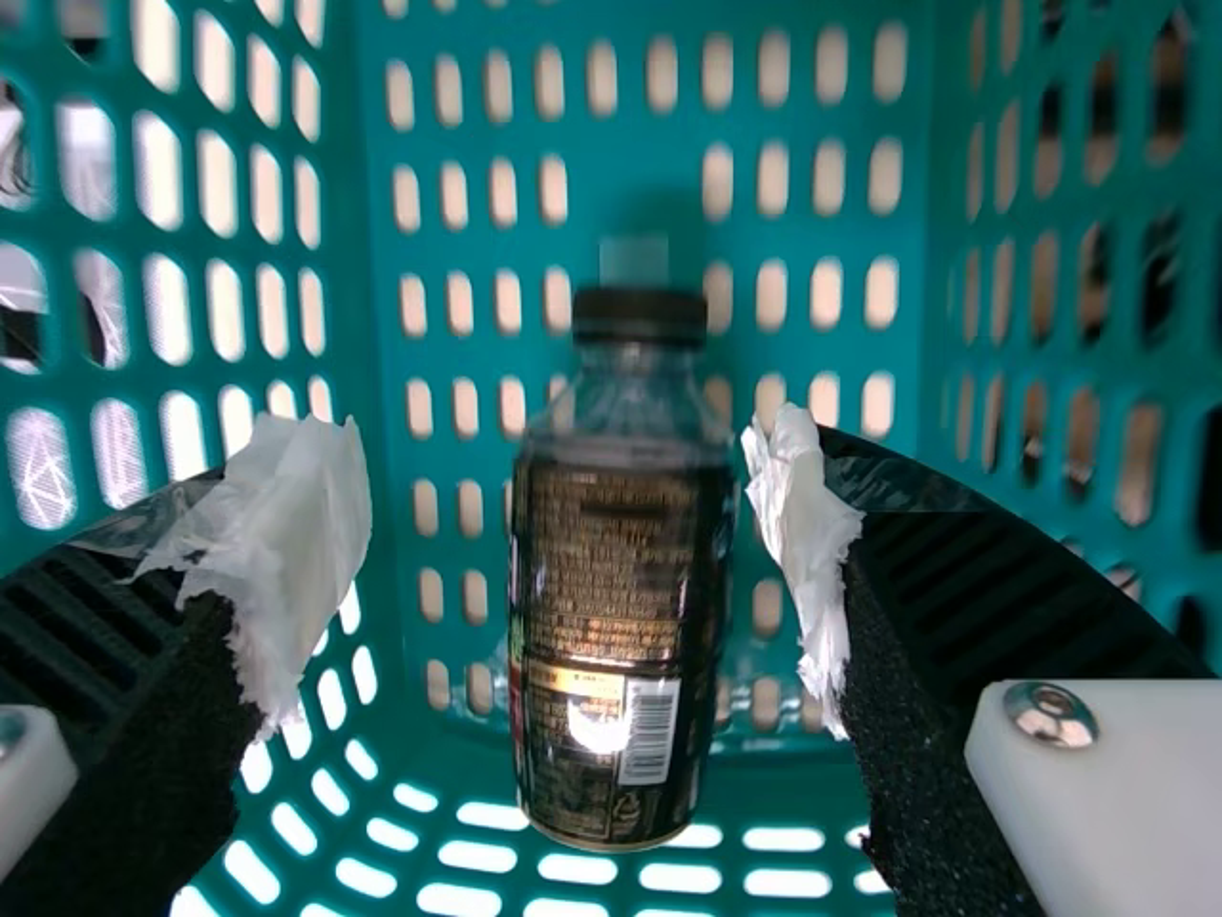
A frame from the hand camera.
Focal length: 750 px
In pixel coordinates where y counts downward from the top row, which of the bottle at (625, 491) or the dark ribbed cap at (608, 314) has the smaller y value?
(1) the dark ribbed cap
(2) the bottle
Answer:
(1)
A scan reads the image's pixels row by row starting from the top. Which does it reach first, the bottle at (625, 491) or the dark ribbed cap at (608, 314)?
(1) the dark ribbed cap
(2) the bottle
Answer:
(1)
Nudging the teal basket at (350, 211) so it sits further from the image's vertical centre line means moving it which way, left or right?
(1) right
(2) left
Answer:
(2)
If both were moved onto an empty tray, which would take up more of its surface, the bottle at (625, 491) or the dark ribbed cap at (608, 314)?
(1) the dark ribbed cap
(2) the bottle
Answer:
(2)
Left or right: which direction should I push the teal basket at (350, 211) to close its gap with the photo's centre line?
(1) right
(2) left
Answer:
(1)
